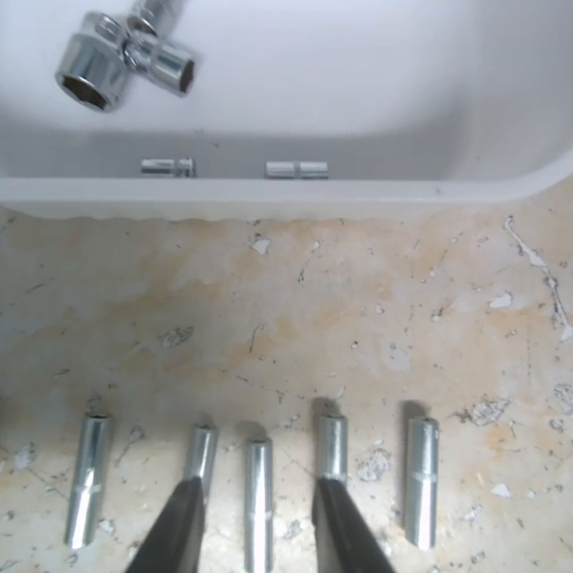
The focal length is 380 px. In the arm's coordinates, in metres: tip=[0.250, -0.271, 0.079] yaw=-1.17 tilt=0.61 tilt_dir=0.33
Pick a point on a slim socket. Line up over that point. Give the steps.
Slim socket: at (94, 449)
Going straight down, the gripper lands at: (261, 430)
Offset right in the picture ≈ -0.067 m
Offset up in the picture ≈ -0.004 m
Picture right, in the arm's axes = (cos(yaw), sin(yaw)) = (cos(-1.17), sin(-1.17)) = (0.390, -0.921)
Picture up, in the arm's axes = (-sin(yaw), cos(yaw)) = (0.921, 0.390)
Move = offset right * picture right + offset up * picture up = -0.067 * (0.390, -0.921) + (-0.004) * (0.921, 0.390) = (-0.030, 0.060) m
Goal = tip + move = (0.250, -0.271) + (-0.030, 0.060) = (0.220, -0.211) m
Length of the move = sqrt((-0.030)^2 + 0.060^2) = 0.067 m
Lined up before the move (within 0.02 m)? 0.067 >= 0.02, so no
